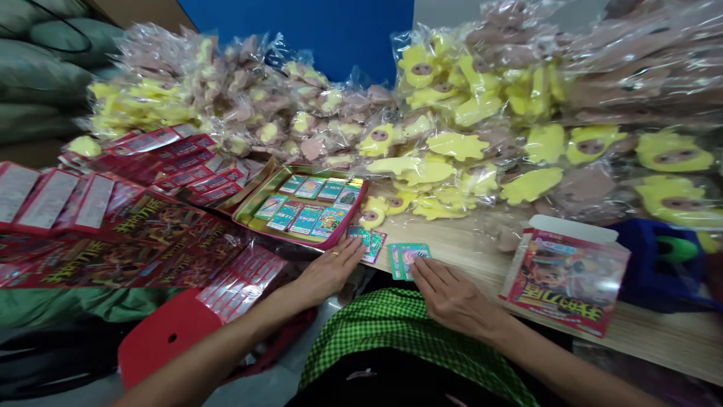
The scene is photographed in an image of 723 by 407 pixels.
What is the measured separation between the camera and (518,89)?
0.338m

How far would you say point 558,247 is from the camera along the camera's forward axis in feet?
0.975

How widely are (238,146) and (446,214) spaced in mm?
580

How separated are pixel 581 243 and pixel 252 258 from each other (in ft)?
2.277

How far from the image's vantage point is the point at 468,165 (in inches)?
15.27

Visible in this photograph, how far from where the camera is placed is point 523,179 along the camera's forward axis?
0.362 meters

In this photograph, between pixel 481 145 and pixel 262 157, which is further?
pixel 262 157

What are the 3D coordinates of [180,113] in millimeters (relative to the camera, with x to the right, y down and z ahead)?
(-575, -378, 561)

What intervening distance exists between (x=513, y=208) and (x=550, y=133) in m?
0.197

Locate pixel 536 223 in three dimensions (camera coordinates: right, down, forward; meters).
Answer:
(0.299, 0.046, 0.334)

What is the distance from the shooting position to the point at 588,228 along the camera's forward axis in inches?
12.50

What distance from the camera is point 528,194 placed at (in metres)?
0.352

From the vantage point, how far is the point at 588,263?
284 millimetres

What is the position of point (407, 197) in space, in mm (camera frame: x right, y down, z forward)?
(102, -18, 418)

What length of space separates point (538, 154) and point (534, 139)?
40 mm

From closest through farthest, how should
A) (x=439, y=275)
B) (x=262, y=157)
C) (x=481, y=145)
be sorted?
(x=439, y=275), (x=481, y=145), (x=262, y=157)

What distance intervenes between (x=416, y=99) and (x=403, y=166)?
190mm

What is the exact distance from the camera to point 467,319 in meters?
0.251

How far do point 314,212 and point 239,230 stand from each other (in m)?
0.244

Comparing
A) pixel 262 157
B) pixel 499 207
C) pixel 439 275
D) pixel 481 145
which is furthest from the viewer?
pixel 262 157

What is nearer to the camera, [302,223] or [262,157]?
[302,223]

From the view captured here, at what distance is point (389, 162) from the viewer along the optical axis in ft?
1.275

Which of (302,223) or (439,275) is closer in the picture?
(439,275)
